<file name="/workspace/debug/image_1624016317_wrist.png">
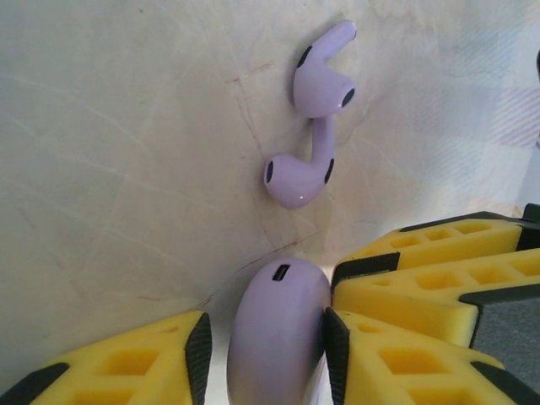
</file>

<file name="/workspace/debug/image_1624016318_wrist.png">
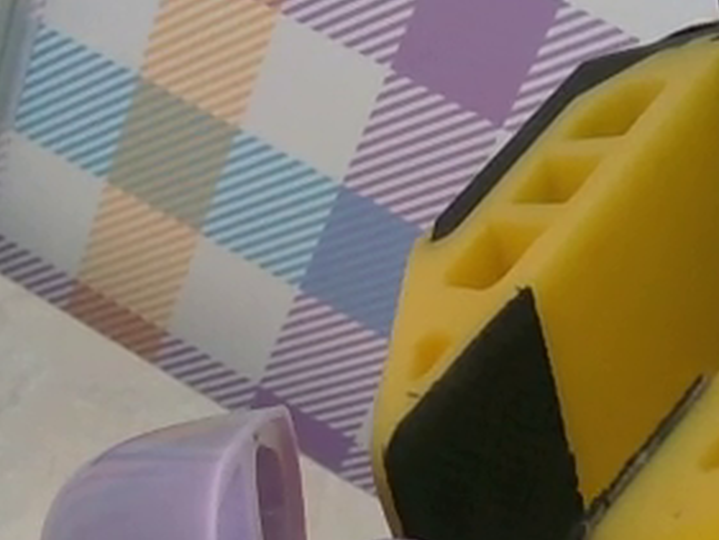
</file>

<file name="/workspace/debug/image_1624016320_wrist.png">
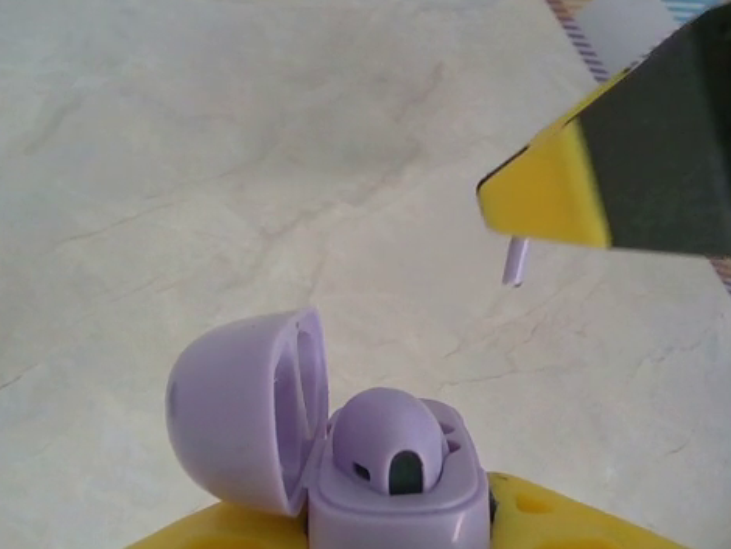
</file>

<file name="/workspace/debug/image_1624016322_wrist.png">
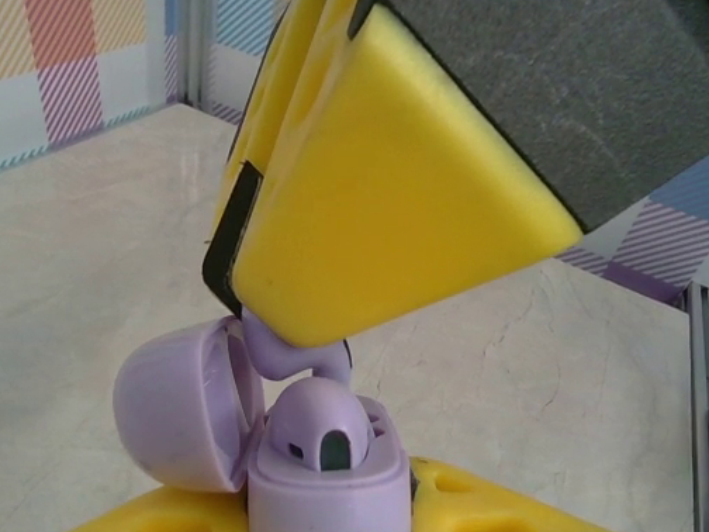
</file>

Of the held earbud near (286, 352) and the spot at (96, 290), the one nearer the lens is the held earbud near (286, 352).
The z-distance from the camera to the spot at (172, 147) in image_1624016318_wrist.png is 77.5 centimetres.
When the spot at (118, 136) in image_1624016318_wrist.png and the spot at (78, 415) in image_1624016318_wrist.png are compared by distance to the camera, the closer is the spot at (78, 415) in image_1624016318_wrist.png.
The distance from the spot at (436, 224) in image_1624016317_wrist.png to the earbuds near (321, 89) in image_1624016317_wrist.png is 7.7 centimetres.
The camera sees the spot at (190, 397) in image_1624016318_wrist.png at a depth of 71.0 centimetres.
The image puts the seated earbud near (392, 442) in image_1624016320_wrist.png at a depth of 6.2 centimetres.
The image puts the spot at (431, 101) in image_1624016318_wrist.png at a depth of 69.3 centimetres.
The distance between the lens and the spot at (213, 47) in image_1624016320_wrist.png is 35.9 centimetres.
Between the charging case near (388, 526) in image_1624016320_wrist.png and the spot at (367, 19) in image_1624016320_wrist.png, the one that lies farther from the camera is the spot at (367, 19) in image_1624016320_wrist.png.
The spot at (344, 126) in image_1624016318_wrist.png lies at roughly 72.1 centimetres from the camera.
